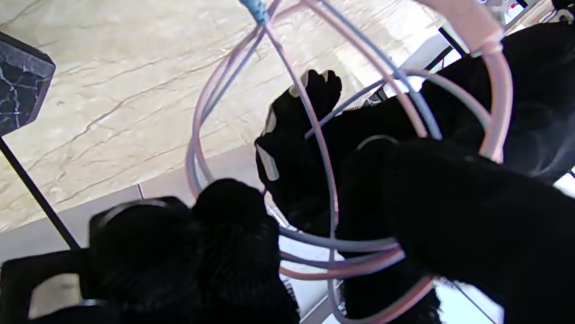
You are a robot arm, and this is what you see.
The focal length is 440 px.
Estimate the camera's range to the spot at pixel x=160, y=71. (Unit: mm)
Looks like 377 millimetres.
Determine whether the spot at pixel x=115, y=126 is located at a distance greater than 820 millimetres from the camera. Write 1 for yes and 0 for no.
0
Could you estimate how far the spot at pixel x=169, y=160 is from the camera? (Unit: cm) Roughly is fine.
Looks like 55 centimetres.
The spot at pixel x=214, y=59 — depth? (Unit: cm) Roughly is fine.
Estimated at 42 centimetres.
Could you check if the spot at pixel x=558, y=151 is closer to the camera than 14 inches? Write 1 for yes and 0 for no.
1
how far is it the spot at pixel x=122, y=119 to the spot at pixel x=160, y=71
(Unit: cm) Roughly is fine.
Around 6 centimetres, point to point.
